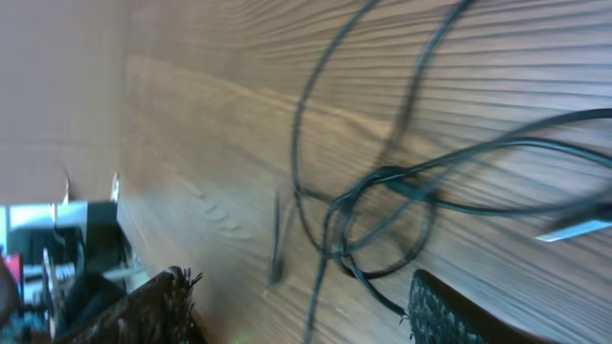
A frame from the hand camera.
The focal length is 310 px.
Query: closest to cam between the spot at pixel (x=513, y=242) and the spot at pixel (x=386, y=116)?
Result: the spot at pixel (x=513, y=242)
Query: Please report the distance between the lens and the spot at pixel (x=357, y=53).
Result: approximately 24.5 cm
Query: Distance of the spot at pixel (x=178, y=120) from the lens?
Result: approximately 50.4 cm
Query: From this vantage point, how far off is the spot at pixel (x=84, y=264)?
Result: approximately 333.9 cm
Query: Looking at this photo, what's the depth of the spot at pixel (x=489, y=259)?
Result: approximately 18.0 cm
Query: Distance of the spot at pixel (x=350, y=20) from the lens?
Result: approximately 24.9 cm
